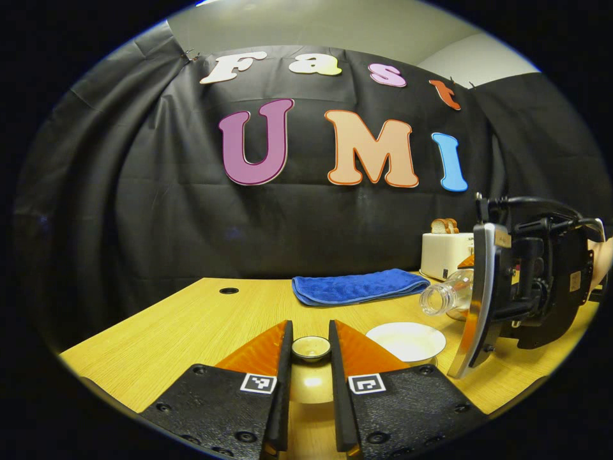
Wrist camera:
(1) Which is at less depth: the surface at <235, 327> or the surface at <367, 83>?
Solution: surface at <235, 327>
(2) The surface at <328, 242> and the surface at <178, 315>: distance? Give it in meters. Digits only.
Solution: 0.470
(3) Quick one: the surface at <328, 242> or the surface at <453, 333>, which is farther out from the camera?
Solution: surface at <328, 242>
